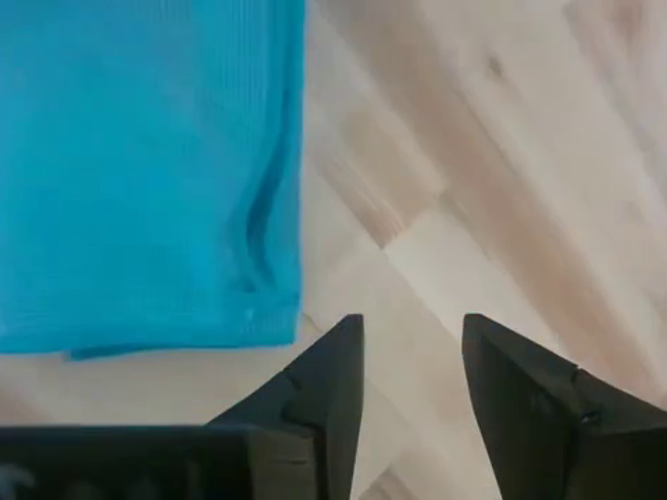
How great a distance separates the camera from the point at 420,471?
0.214 m

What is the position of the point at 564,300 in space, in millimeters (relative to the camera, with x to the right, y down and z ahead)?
(124, 27, 231)

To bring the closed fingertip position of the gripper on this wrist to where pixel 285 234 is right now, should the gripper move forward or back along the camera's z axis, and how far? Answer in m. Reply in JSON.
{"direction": "forward", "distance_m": 0.080}

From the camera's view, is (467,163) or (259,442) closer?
(259,442)

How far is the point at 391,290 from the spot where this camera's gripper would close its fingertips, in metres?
0.096

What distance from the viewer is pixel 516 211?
0.219 meters

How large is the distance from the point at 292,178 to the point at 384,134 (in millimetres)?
46

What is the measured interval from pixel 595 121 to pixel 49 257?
0.256 metres

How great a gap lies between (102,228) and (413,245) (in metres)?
0.125

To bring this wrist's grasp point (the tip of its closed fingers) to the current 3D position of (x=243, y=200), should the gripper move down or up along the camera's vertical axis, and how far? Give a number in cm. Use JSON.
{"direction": "up", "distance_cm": 3.8}

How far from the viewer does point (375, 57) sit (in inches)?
7.67

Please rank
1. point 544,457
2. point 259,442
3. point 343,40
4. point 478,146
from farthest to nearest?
point 478,146 > point 343,40 > point 544,457 > point 259,442

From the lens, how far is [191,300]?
176 millimetres

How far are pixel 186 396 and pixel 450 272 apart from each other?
0.126 metres

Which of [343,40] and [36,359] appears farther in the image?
[343,40]

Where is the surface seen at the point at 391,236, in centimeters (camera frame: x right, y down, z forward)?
(2.6, -0.6, 20.2)

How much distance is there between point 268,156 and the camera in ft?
0.598

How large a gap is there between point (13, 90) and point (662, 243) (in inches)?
12.43

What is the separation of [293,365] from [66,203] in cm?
12.8

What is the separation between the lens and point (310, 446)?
0.053m

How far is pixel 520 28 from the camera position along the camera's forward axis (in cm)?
21.3

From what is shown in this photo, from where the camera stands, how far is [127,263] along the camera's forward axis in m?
0.169

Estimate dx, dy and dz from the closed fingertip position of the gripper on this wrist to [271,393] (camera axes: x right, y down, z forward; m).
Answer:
(-0.029, 0.002, -0.041)

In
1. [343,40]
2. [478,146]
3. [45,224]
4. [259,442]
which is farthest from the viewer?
[478,146]

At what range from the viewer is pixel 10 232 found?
0.161 metres

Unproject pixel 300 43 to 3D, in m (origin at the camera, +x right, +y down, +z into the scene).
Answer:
(-0.013, -0.084, 0.185)

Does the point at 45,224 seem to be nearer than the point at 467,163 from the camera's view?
Yes
